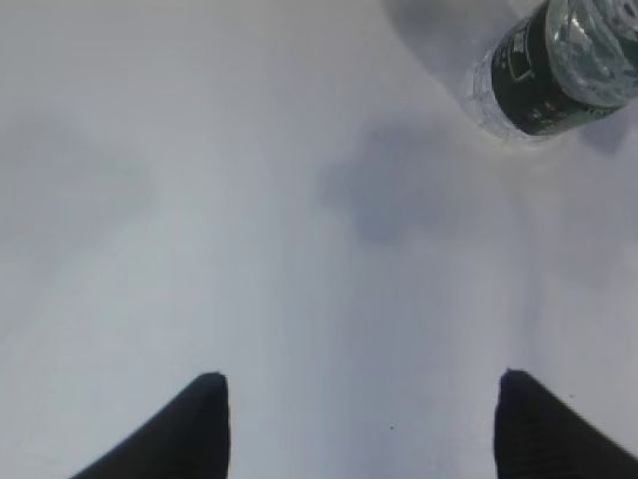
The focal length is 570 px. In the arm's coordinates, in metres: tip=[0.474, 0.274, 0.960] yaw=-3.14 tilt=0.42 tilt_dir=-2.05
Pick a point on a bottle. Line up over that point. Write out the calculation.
Bottle: at (582, 57)
Going straight down, the gripper lands at: (288, 327)
Error right in the picture ≈ 0.103 m
Error up in the picture ≈ 0.112 m
Picture right, in the arm's axes = (cos(yaw), sin(yaw)) = (cos(-3.14), sin(-3.14)) = (-1.000, -0.002)
Picture up, in the arm's axes = (-sin(yaw), cos(yaw)) = (0.002, -1.000)
Move = error right * picture right + error up * picture up = 0.103 * (-1.000, -0.002) + 0.112 * (0.002, -1.000) = (-0.103, -0.112) m
Goal = tip + move = (0.474, 0.274) + (-0.103, -0.112) = (0.371, 0.162) m
Distance to move = sqrt((-0.103)^2 + (-0.112)^2) = 0.152 m
Lined up to begin with (within 0.02 m)? 0.152 >= 0.02, so no
